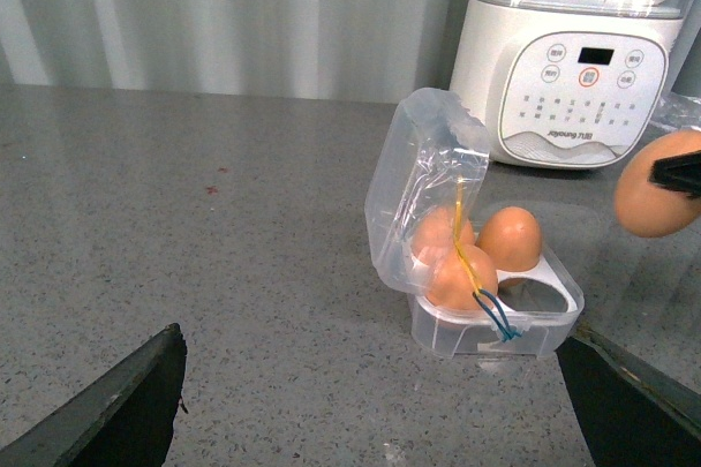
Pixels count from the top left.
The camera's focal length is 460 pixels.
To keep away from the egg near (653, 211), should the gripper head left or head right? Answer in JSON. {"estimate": "left"}
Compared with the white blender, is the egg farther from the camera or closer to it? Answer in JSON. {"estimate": "closer"}
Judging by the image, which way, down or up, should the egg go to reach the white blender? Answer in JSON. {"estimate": "up"}
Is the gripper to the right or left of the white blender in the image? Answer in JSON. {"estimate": "left"}
